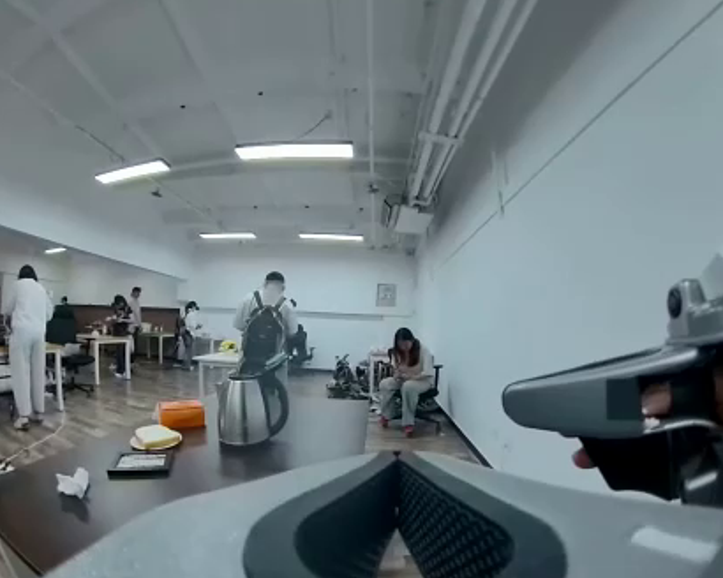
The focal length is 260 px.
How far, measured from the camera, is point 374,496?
7.6 centimetres

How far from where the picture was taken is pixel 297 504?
0.060 meters

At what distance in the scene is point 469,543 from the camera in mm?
50

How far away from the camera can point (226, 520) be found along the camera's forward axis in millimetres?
51

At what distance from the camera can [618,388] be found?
74 mm

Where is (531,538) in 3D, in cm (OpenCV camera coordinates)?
(3.8, 5.8, 3.7)

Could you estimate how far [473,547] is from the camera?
0.049 metres

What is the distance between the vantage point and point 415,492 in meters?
0.078

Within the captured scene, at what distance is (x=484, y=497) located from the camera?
57mm

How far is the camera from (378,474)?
80 millimetres
